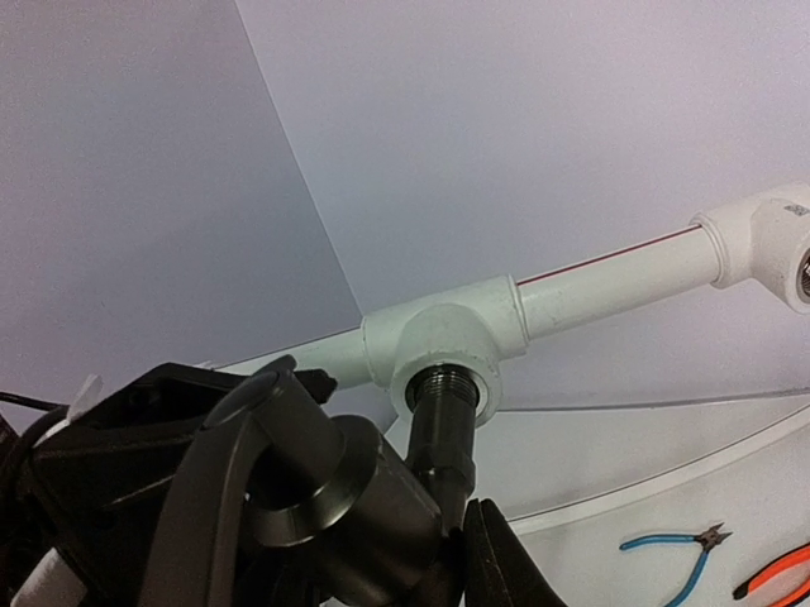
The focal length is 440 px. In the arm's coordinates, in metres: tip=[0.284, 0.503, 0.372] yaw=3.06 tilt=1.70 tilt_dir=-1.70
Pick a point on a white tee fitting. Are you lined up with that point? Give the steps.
White tee fitting: pixel (446, 337)
Going straight down, the gripper lands: below the image
Error right in the image ≈ 0.025 m
Error up in the image ≈ 0.062 m
Image right, in the arm's axes = (cos(yaw), sin(yaw)) = (cos(3.06), sin(3.06)) = (-0.997, 0.082)
Image up, in the arm's axes = (-sin(yaw), cos(yaw)) = (-0.082, -0.997)
Move = error right × image right + error up × image up = 0.025 × (-0.997, 0.082) + 0.062 × (-0.082, -0.997) = (-0.030, -0.060) m
New position = tip + move = (0.284, 0.503) + (-0.030, -0.060) = (0.254, 0.443) m
Distance to move = √((-0.030)² + (-0.060)²) = 0.067 m
Lined up (within 0.02 m)? 0.067 ≥ 0.02, so no
